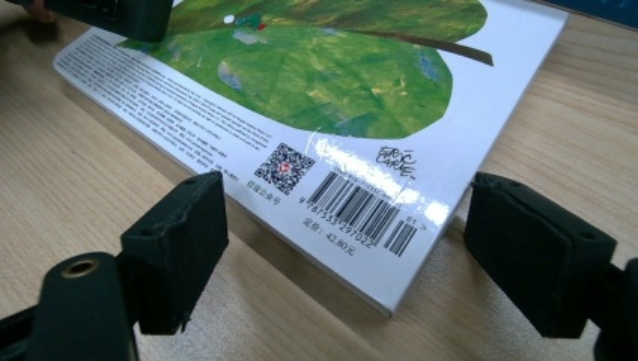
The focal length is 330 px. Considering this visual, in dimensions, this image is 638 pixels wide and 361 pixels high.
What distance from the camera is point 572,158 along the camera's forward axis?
11.2 cm

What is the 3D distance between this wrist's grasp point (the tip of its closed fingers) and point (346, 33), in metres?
0.064

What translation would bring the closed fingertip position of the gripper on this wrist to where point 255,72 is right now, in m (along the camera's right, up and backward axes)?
(-0.032, 0.046, -0.009)

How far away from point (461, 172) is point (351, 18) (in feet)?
0.262

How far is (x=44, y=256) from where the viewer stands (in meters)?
0.115

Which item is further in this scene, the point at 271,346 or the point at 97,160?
the point at 97,160

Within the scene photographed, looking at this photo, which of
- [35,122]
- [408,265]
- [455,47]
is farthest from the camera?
[35,122]

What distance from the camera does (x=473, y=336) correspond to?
9.0 cm

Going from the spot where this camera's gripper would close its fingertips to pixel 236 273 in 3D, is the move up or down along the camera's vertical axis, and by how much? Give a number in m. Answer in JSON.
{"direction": "down", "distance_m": 0.023}

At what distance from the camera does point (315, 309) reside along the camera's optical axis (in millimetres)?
98

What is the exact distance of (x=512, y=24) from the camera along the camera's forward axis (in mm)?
125

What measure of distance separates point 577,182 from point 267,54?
0.388 feet

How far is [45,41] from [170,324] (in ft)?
0.626

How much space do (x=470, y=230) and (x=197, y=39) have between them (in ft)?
0.442

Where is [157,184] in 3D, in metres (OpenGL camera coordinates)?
(-0.062, -0.002, -0.125)

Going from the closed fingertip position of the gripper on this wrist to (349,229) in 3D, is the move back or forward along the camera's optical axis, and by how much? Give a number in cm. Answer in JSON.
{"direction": "back", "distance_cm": 2.6}

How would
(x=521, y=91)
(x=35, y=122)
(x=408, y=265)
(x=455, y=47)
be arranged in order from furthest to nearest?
(x=35, y=122)
(x=455, y=47)
(x=521, y=91)
(x=408, y=265)

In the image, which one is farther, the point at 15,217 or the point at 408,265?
the point at 15,217

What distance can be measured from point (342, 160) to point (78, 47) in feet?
0.480

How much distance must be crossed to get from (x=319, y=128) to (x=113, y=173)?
0.087m

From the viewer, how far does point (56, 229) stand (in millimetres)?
120

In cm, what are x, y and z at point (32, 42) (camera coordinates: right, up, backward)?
(-15.3, 7.4, -17.4)

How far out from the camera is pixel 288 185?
9.5 centimetres

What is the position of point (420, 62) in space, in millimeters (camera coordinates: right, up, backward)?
(34, 39, -108)

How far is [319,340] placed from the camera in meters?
0.094

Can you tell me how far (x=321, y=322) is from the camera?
3.78 inches

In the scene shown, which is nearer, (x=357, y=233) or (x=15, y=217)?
(x=357, y=233)
